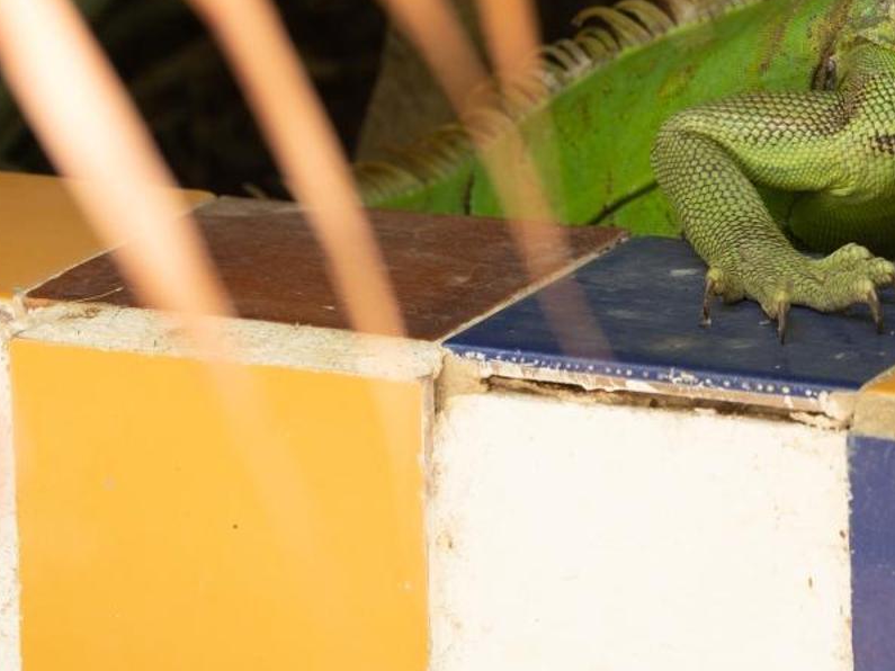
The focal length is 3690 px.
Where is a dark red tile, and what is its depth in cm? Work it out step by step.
Position in the image: (298, 269)
Edge pixels: (24, 296), (614, 238)
Size in pixels = sqrt((614 - 24)^2 + (296 - 238)^2) = 593 px
Actual size ≈ 16.1 cm
Distance = focal length * actual size / size in pixels = 3690 * 16.1 / 593 = 100.2 cm
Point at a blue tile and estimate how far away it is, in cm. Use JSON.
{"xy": [735, 337], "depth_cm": 93.6}
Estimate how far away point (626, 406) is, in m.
0.908
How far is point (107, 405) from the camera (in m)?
0.959
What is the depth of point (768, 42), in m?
1.256
